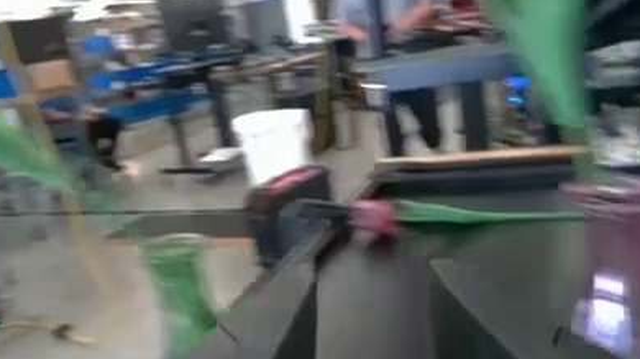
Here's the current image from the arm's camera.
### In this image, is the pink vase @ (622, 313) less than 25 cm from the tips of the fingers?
yep

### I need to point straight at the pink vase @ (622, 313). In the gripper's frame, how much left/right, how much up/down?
right 11.0 cm, down 6.6 cm

